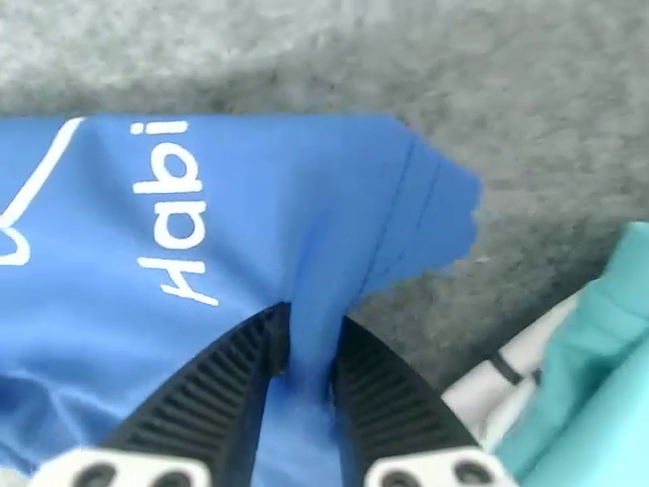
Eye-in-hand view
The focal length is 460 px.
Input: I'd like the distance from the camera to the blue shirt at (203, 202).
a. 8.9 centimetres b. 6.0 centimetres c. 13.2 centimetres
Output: c.
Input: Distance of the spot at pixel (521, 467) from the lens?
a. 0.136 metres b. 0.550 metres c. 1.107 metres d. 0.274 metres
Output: a.
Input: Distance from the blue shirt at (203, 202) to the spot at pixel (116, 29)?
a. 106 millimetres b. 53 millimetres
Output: b.
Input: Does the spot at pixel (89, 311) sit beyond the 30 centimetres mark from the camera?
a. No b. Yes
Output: a.
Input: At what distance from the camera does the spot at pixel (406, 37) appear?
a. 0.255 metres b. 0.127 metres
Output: b.
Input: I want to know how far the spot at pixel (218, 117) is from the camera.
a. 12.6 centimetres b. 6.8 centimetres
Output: a.
